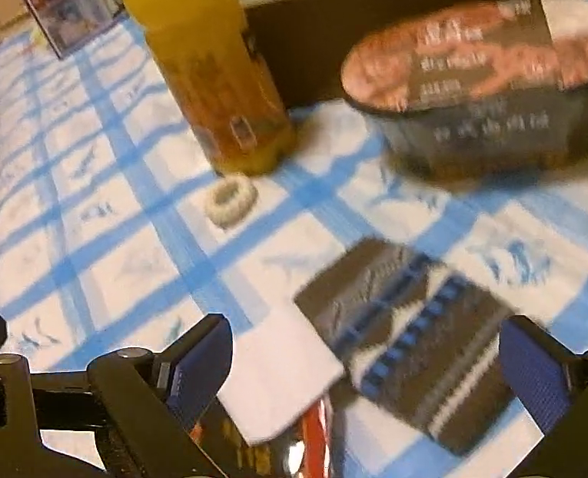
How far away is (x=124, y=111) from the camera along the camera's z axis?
28.43 inches

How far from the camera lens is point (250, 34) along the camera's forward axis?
1.510ft

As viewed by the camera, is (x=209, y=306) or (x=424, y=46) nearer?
(x=424, y=46)

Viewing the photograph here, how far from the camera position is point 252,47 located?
46.3cm

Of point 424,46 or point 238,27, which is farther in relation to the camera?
point 238,27

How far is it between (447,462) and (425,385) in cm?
4.4

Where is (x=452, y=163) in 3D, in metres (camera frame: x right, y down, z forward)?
(0.113, -0.054, 0.400)

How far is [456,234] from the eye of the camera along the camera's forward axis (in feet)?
1.249

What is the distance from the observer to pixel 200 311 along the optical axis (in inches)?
16.88

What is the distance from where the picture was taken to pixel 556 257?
0.335m

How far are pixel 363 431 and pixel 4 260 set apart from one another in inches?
18.23

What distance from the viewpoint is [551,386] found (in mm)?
96

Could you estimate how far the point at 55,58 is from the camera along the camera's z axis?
1042 millimetres

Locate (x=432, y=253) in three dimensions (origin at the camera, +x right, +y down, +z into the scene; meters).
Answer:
(0.093, 0.010, 0.380)

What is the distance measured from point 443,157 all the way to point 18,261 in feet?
1.483

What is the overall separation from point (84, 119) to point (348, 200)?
48.0 cm

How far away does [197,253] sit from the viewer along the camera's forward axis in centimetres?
47.4

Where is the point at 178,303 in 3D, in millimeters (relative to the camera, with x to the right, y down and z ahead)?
(-90, 51, 443)

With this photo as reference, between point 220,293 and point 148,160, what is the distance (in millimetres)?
236

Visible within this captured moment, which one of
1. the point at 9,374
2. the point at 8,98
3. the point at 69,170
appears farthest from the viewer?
the point at 8,98

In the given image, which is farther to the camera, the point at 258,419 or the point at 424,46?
the point at 424,46

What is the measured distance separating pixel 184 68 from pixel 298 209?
0.482 ft

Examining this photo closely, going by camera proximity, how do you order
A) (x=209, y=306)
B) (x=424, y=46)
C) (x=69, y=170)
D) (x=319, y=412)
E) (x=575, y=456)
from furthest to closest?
1. (x=69, y=170)
2. (x=209, y=306)
3. (x=424, y=46)
4. (x=319, y=412)
5. (x=575, y=456)
